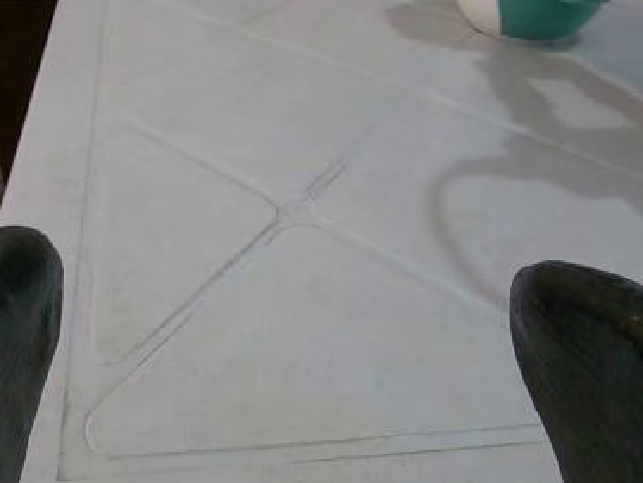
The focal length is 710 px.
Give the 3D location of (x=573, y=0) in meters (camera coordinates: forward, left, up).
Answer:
(0.353, -0.120, 0.116)

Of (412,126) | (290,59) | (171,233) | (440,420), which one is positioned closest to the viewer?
(440,420)

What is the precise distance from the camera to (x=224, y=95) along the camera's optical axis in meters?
0.310

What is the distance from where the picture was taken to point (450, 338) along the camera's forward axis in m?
0.203

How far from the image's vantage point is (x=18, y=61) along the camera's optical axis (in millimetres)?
469

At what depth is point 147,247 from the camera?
22.1 cm

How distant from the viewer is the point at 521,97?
0.334 m

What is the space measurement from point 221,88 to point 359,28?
0.359 ft

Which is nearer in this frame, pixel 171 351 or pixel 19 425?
pixel 19 425

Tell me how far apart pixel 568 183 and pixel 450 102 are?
0.234 feet

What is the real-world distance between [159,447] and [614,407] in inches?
4.44

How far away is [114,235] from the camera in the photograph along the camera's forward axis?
0.224 metres

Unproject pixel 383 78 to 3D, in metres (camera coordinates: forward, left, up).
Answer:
(0.339, -0.029, 0.078)

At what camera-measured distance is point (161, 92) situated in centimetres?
30.8

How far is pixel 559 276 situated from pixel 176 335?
12.0cm

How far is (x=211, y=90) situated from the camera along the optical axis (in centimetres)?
31.3

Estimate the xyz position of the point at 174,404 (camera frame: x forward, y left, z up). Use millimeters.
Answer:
(174, 37, -41)

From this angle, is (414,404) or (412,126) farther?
(412,126)

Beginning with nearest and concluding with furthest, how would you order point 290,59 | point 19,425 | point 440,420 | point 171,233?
point 19,425
point 440,420
point 171,233
point 290,59

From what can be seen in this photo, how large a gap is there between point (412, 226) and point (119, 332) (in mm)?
106

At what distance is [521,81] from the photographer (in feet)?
1.135

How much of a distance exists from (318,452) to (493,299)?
80 mm

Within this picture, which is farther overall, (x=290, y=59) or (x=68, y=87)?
(x=290, y=59)
